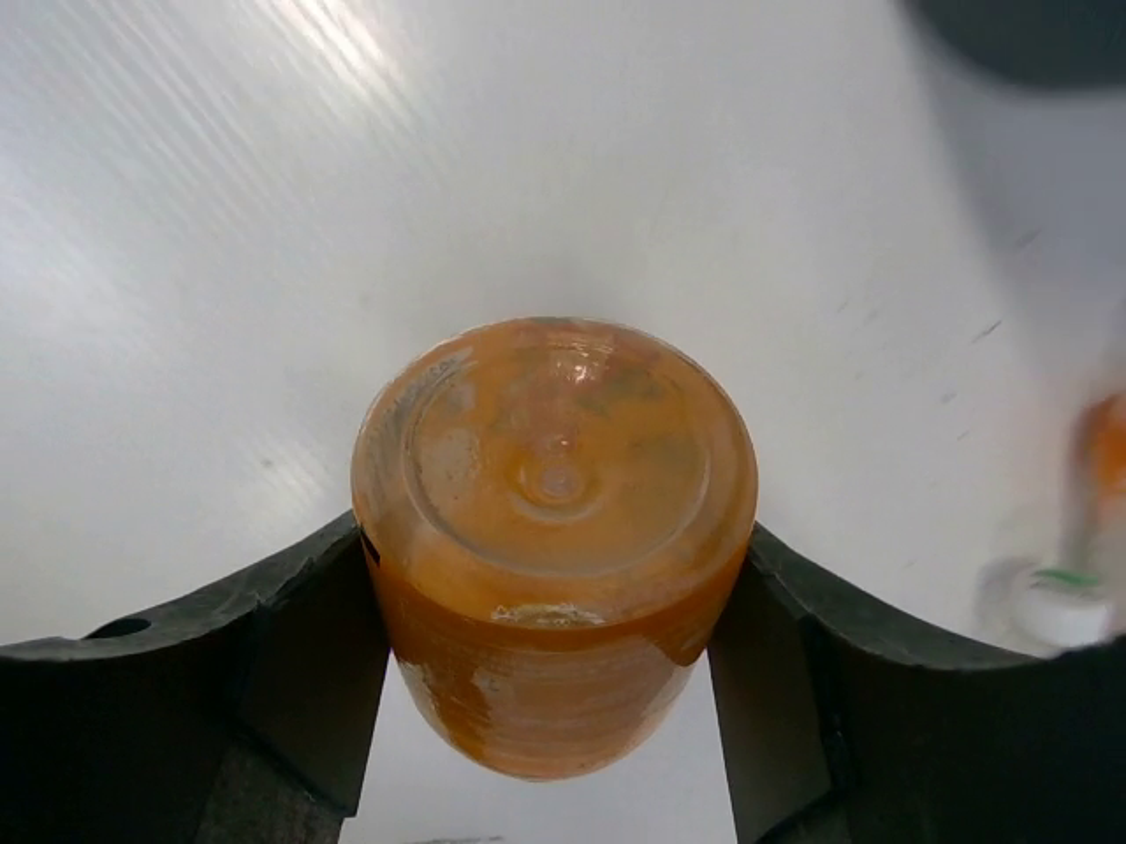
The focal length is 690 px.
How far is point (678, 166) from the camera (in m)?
0.223
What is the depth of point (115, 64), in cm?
18.3
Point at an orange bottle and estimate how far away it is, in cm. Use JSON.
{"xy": [555, 510], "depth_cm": 10.3}
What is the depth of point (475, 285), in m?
0.221
